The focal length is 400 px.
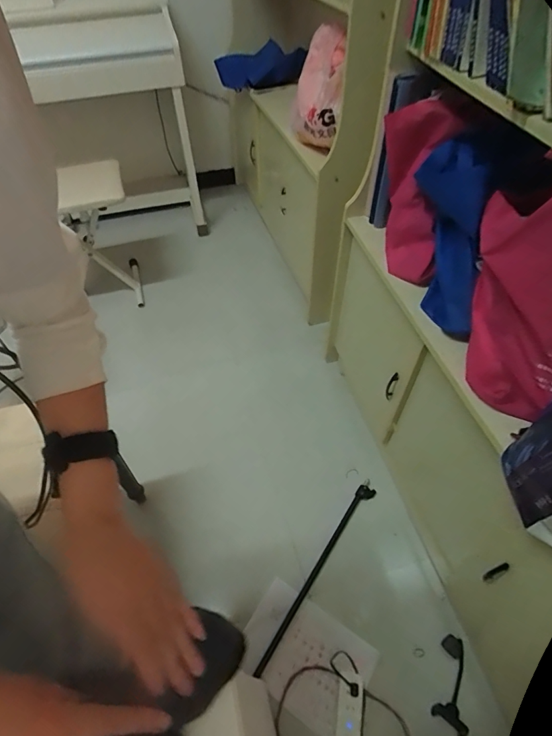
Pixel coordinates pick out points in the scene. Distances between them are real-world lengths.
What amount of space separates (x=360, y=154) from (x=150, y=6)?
113.9 centimetres

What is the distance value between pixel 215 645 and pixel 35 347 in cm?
29.7

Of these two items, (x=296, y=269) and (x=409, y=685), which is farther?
(x=296, y=269)

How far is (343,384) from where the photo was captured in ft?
4.985

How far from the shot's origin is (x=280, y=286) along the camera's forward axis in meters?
2.035

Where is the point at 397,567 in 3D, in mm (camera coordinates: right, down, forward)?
(322, 527, 1066)

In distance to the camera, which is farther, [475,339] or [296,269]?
[296,269]

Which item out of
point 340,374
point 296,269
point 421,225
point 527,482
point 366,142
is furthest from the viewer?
point 296,269

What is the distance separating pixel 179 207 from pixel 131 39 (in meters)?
0.761

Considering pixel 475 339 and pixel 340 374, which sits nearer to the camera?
pixel 475 339

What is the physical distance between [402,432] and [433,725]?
62.7 cm

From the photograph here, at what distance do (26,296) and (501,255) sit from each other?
2.128ft

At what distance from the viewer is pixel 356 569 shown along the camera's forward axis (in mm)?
1080

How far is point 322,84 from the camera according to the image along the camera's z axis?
114.8 cm

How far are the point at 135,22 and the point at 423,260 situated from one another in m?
1.498

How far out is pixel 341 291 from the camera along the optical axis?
129.3 centimetres

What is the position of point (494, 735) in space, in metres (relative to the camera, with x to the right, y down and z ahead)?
(0.447, 0.752, 0.827)

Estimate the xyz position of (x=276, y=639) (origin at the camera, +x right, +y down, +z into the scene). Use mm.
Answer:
(0, 668, 990)

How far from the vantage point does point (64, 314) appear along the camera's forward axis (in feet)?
1.153

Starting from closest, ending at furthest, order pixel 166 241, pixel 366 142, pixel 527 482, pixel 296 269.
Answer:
pixel 527 482 < pixel 366 142 < pixel 296 269 < pixel 166 241

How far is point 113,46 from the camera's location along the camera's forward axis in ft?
5.176

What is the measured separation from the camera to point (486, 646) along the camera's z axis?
0.918 metres

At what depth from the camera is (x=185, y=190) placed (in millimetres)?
2197
